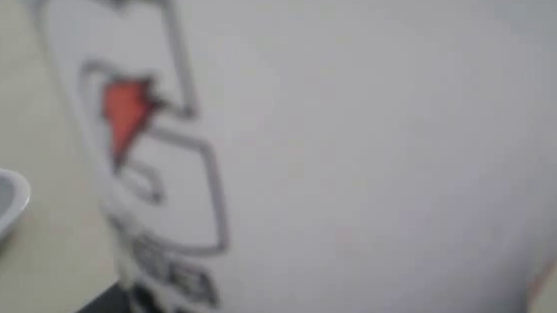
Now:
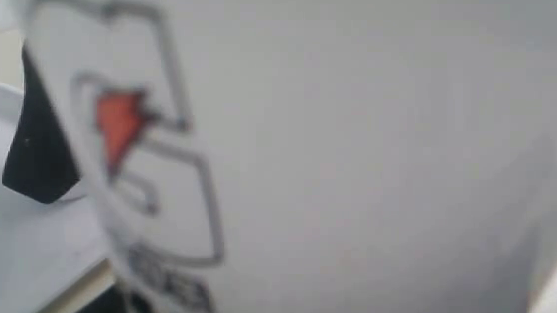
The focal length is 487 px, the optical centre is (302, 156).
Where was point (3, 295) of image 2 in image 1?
out of view
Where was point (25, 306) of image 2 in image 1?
out of view
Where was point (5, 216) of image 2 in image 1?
out of view
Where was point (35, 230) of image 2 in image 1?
out of view
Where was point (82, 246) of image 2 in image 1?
out of view
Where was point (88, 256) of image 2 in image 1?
out of view
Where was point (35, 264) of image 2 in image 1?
out of view
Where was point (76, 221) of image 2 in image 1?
out of view
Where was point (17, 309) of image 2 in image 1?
out of view
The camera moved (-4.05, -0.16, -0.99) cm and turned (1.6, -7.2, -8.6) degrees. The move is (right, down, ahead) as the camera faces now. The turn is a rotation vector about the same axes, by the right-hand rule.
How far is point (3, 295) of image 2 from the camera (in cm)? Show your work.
Same point in image 1: out of view, so can't triangulate
Depth by eye ≈ 20.0 cm
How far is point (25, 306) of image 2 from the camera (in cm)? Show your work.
Same point in image 1: out of view, so can't triangulate
Depth by eye ≈ 19.5 cm
